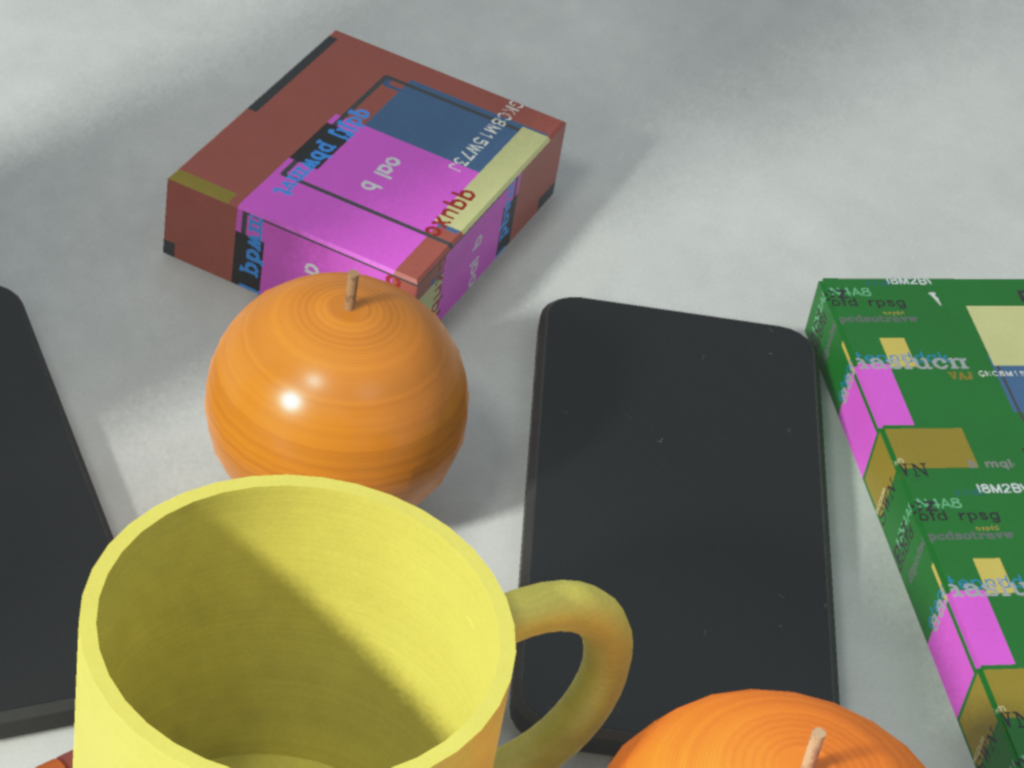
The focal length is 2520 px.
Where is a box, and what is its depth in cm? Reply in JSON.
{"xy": [364, 178], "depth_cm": 65.9}
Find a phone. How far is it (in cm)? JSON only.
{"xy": [678, 508], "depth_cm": 60.6}
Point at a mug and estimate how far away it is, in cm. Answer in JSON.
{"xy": [321, 639], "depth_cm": 51.2}
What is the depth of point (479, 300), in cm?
66.9
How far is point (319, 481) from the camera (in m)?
0.487
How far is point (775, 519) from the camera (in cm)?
60.7
